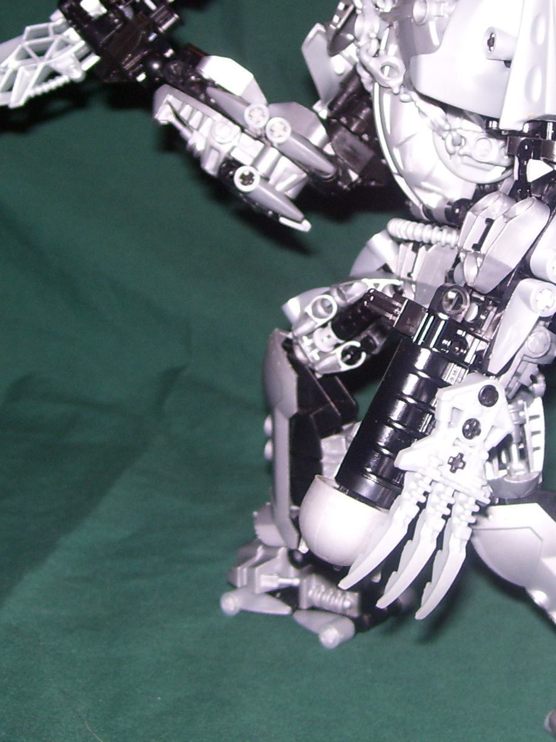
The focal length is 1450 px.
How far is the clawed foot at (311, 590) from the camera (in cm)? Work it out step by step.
Endpoints: (231, 572), (360, 616)
Physical span ≈ 4.4 cm
Span in pixels = √((360 − 231)² + (616 − 572)²) = 136 px
Distance from the camera = focal length × physical span / span in pixels = 1450 × 4.4 / 136 = 46.9 cm
